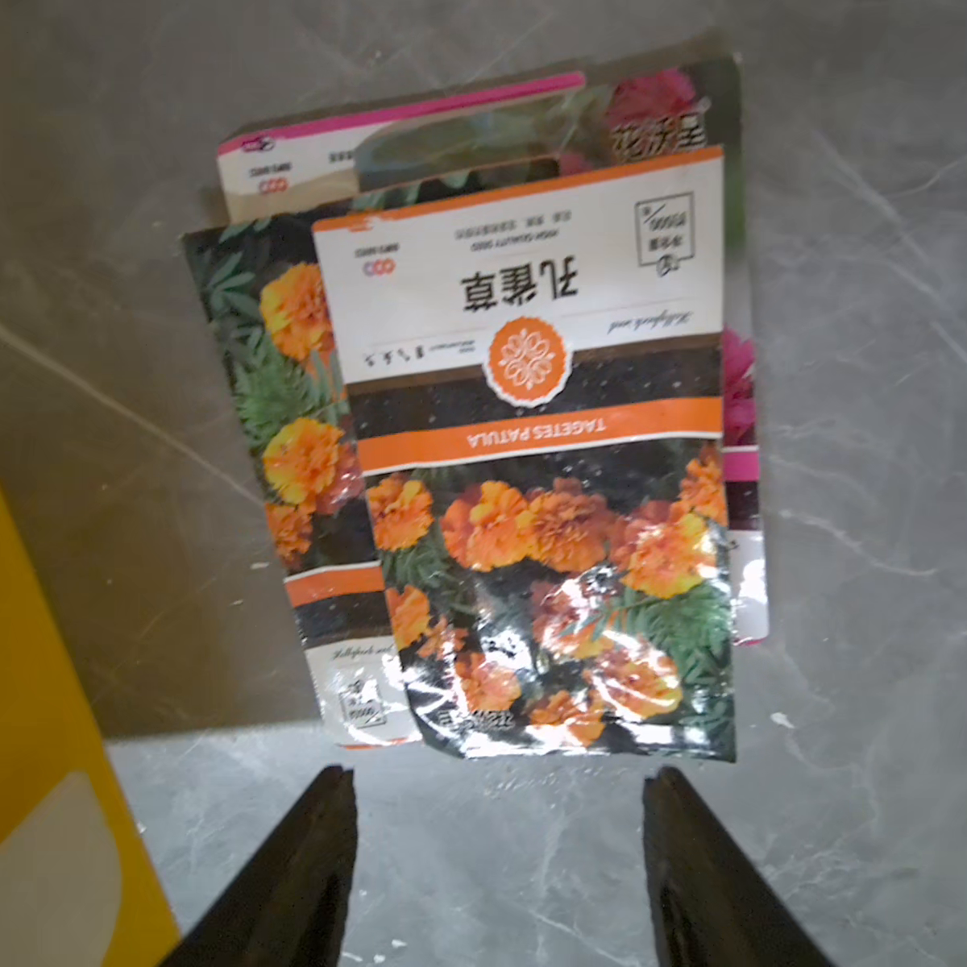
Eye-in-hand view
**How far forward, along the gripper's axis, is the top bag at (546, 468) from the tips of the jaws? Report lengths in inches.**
3.7

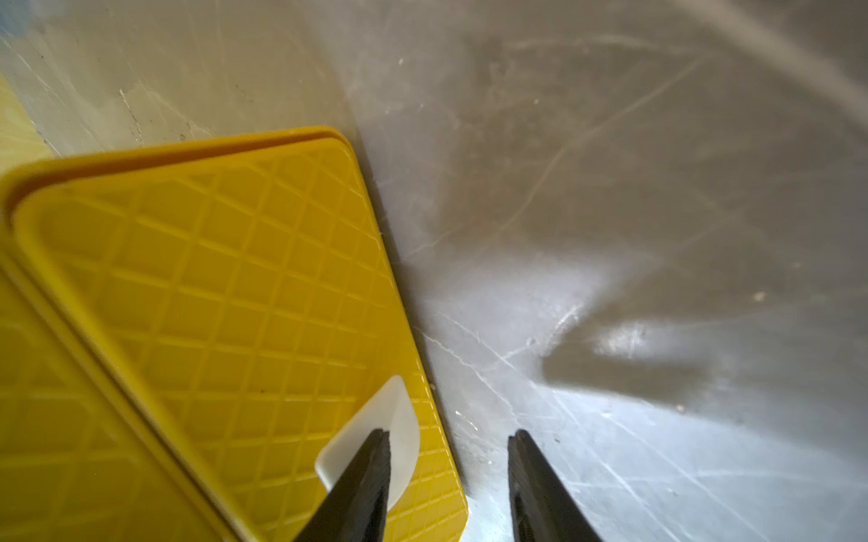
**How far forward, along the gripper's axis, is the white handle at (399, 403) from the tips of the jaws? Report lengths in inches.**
0.6

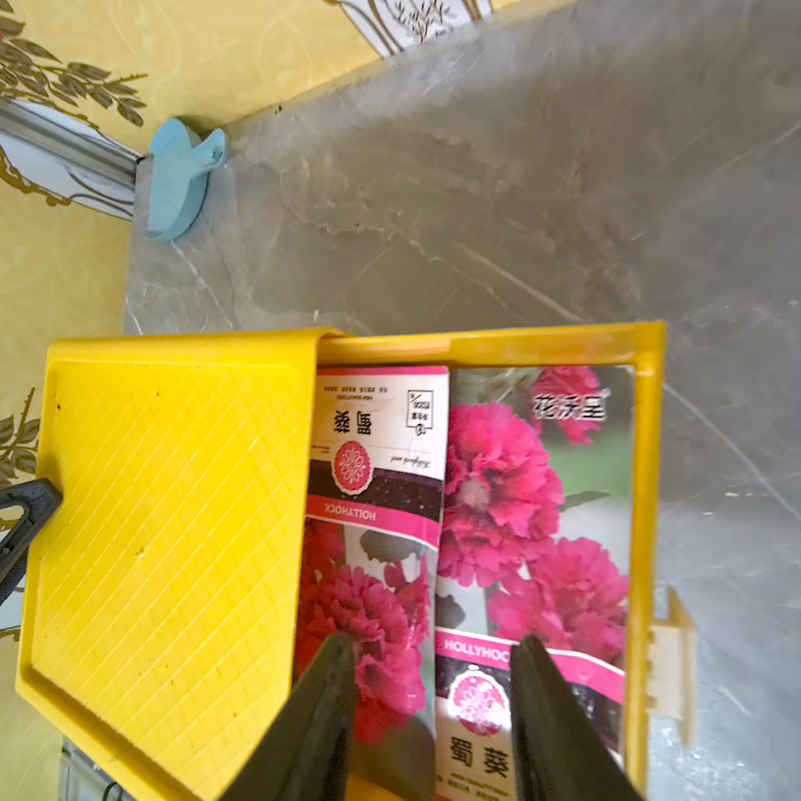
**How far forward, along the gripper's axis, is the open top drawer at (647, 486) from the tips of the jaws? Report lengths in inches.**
2.6

